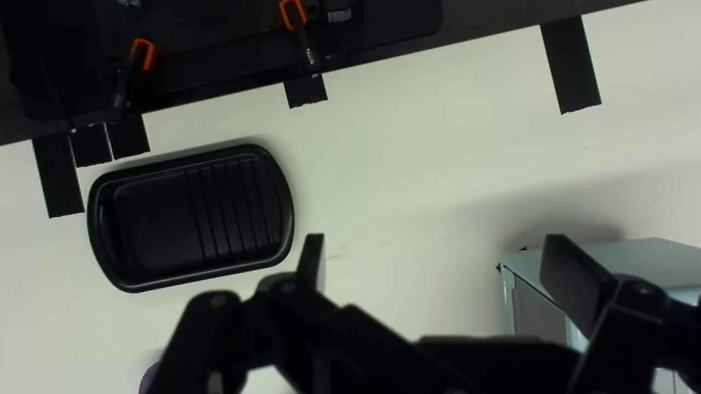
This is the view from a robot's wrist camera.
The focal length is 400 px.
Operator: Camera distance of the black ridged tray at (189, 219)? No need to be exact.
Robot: 0.52 m
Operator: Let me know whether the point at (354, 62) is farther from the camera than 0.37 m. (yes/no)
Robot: yes
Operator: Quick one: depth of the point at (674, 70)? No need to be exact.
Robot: 0.49 m
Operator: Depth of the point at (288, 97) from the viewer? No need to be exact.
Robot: 0.51 m
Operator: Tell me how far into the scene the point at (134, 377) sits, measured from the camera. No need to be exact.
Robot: 0.54 m
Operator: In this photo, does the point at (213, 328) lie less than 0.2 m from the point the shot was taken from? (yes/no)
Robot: yes
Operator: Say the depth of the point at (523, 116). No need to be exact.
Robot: 0.50 m
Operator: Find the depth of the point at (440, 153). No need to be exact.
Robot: 0.50 m
